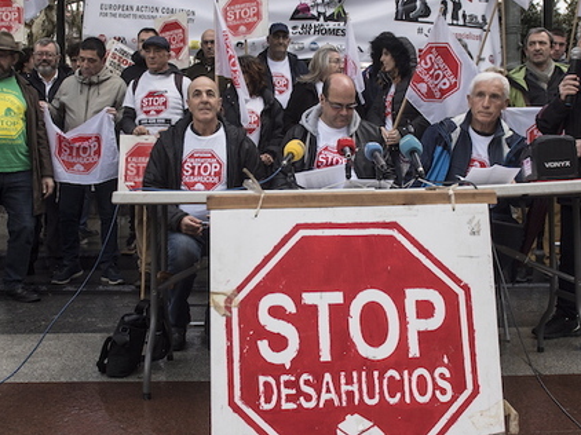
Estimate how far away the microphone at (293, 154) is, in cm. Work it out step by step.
Edges: (293, 139), (293, 165)
Real span across the line of sight ≈ 13.0 cm
Span in pixels = 165 - 139 = 26 px
Focal length ≈ 750 px
Distance from the camera = focal length · real span / span in pixels = 750 · 13.0 / 26 = 375.0 cm
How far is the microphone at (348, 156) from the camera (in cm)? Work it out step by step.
Edges: (348, 137), (348, 179)
Real span across the line of sight ≈ 19.7 cm
Span in pixels = 179 - 137 = 42 px
Distance from the camera = focal length · real span / span in pixels = 750 · 19.7 / 42 = 351.8 cm
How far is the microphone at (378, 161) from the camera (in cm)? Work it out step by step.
Edges: (370, 141), (382, 178)
Real span across the line of sight ≈ 17.6 cm
Span in pixels = √((382 - 370)² + (178 - 141)²) = 39 px
Distance from the camera = focal length · real span / span in pixels = 750 · 17.6 / 39 = 338.5 cm
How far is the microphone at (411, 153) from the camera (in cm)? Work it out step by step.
Edges: (411, 134), (414, 177)
Real span across the line of sight ≈ 19.3 cm
Span in pixels = √((414 - 411)² + (177 - 134)²) = 43 px
Distance from the camera = focal length · real span / span in pixels = 750 · 19.3 / 43 = 336.6 cm
